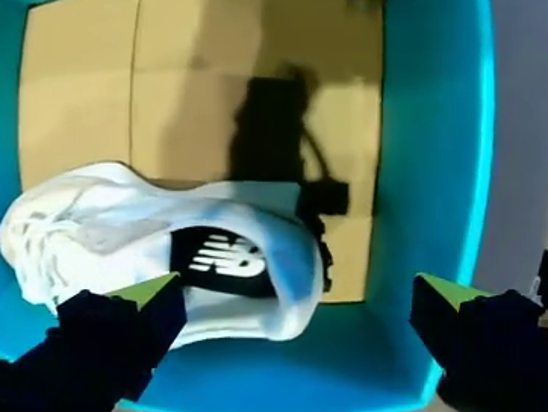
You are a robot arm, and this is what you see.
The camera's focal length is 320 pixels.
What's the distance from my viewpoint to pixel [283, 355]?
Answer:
About 21.6cm from the camera.
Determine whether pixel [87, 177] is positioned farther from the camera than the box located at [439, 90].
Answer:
yes
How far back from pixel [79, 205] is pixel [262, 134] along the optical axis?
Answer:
4.3cm farther.
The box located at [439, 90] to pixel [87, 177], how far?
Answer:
Close to 25.8cm.
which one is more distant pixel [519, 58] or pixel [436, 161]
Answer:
The more distant is pixel [519, 58].
